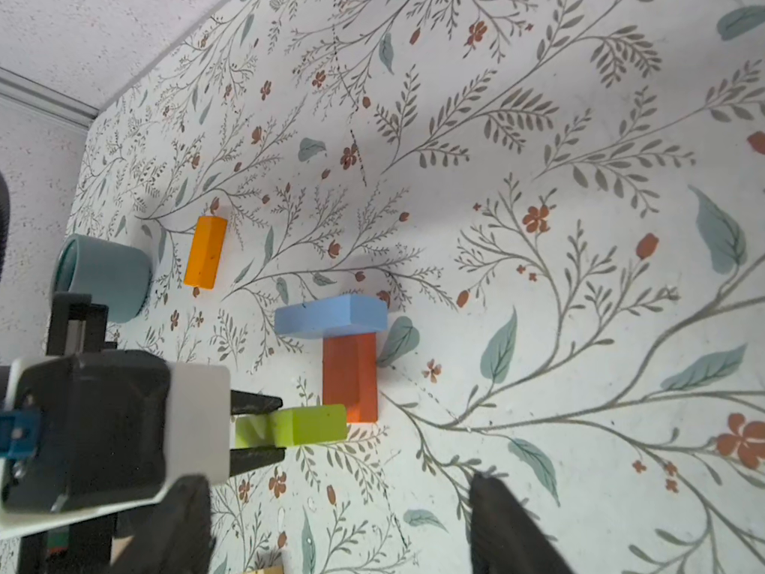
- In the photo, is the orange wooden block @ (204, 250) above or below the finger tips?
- Above
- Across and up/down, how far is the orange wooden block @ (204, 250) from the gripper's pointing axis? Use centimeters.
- Left 11.1 cm and down 12.8 cm
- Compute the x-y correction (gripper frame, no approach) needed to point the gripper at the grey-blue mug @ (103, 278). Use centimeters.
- Left 22.3 cm and down 17.8 cm
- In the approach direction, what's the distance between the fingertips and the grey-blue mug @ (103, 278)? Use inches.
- 13.7 in
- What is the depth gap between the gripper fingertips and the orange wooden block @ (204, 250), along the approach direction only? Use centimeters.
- 30.9 cm
